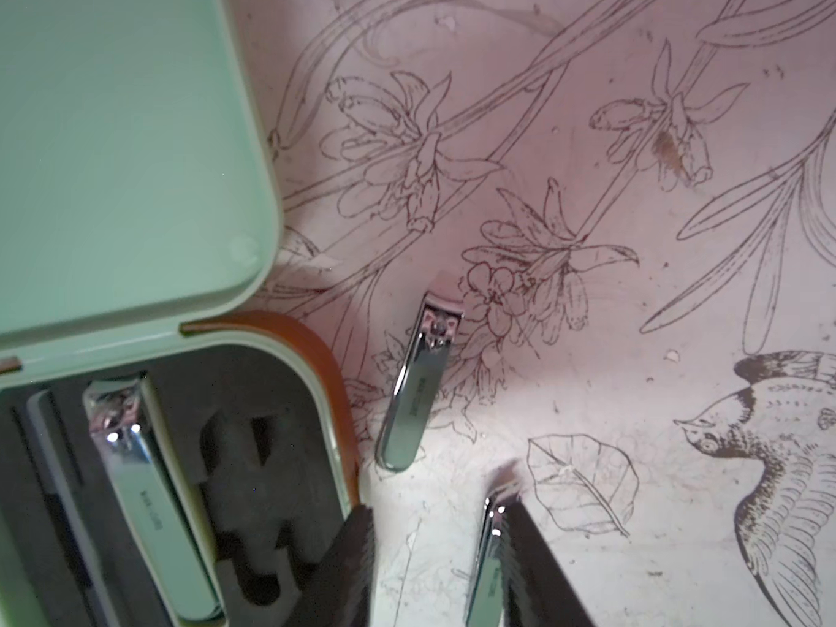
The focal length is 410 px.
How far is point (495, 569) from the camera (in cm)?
14.2
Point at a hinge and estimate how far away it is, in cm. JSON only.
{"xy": [102, 347], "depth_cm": 11.1}
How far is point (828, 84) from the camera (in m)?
0.123
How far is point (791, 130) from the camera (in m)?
0.125
